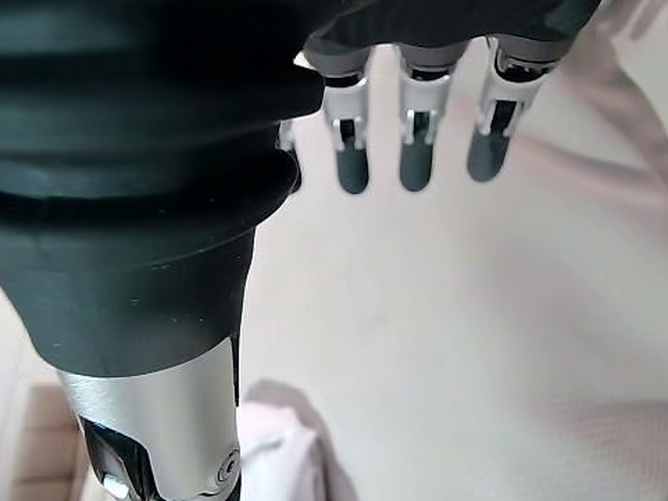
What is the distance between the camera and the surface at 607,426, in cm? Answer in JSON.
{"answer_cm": 20.6}

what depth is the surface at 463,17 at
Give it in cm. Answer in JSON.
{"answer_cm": 8.2}

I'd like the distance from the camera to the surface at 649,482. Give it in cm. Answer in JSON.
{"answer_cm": 19.1}

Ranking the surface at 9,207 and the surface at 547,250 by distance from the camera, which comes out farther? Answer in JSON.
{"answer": "surface at 547,250"}

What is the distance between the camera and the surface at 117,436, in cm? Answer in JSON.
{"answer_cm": 7.0}

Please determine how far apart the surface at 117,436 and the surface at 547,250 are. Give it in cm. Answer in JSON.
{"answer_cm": 25.1}

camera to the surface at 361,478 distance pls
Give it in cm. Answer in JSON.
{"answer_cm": 25.7}

